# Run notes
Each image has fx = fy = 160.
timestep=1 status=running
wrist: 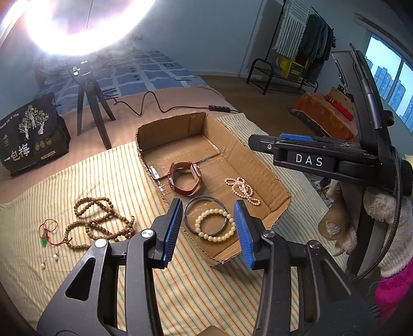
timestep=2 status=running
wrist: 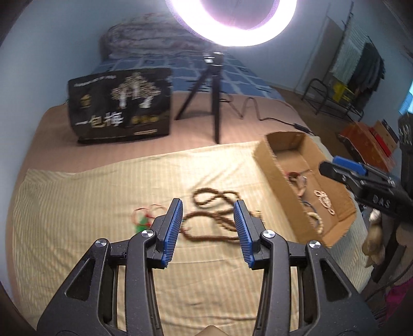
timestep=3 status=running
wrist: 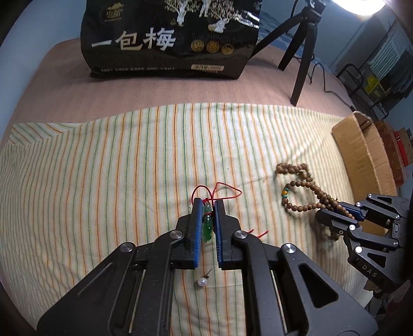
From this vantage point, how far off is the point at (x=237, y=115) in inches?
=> 7.3
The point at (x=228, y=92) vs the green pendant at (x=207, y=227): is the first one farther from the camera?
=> Yes.
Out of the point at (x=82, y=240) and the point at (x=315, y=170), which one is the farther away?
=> point at (x=315, y=170)
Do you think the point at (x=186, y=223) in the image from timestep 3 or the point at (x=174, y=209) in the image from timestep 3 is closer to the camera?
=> point at (x=186, y=223) in the image from timestep 3
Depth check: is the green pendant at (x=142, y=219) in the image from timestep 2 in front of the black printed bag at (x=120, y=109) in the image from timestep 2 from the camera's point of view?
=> Yes.
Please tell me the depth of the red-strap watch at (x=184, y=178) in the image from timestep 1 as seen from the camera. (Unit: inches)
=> 11.3
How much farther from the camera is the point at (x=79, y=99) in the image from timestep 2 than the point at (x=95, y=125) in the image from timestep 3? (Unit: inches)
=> 3.5
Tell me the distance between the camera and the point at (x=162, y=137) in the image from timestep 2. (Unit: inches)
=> 13.7
